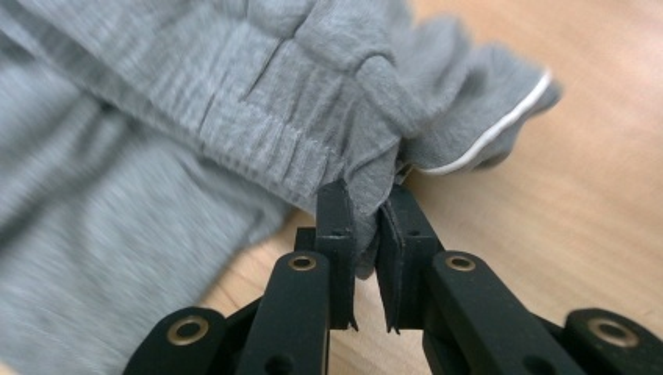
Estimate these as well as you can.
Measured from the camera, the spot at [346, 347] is 136 millimetres away.
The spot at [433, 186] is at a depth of 154 millimetres.
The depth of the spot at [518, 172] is 158 millimetres.
